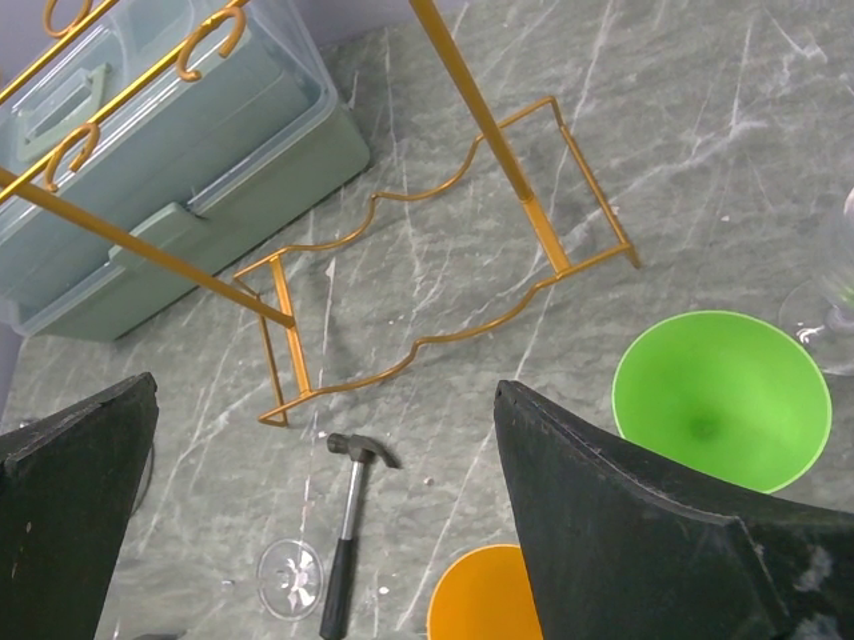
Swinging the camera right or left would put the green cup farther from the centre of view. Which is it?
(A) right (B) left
(B)
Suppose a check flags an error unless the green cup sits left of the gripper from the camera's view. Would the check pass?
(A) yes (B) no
(B)
